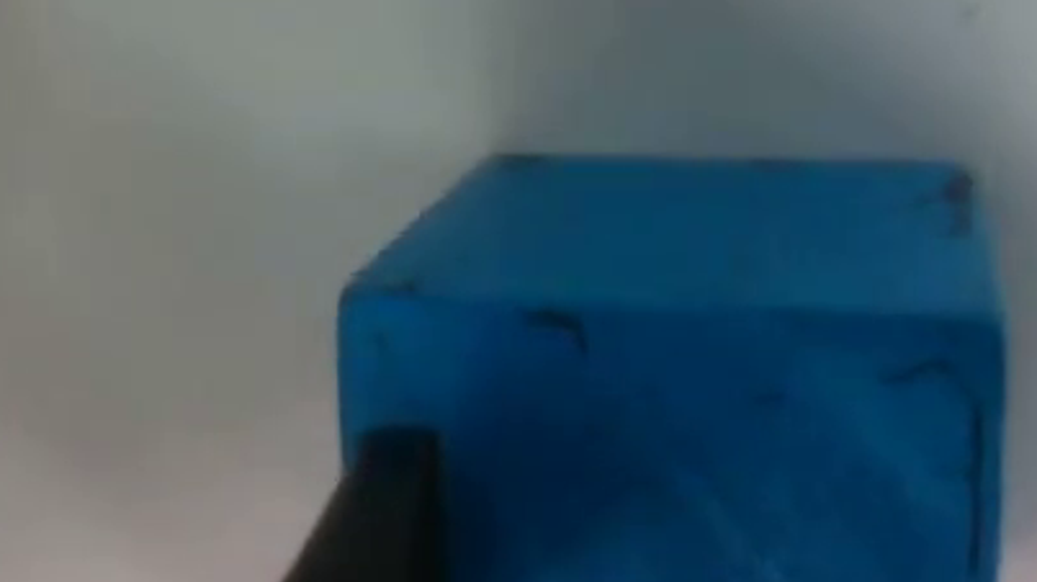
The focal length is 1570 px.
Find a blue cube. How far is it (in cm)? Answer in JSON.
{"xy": [678, 431], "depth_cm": 11.0}
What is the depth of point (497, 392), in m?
0.113
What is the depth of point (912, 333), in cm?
10.6
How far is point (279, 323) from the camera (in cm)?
17.0
